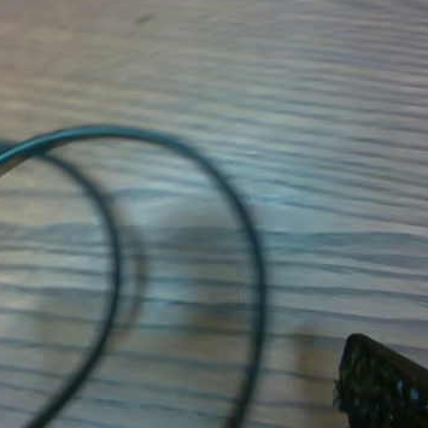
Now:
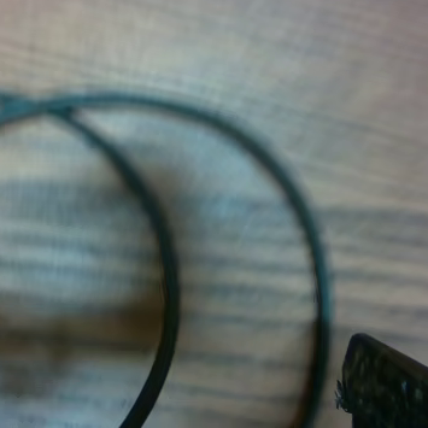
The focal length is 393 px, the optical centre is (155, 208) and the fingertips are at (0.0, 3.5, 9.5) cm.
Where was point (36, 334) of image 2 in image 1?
[75, 345]
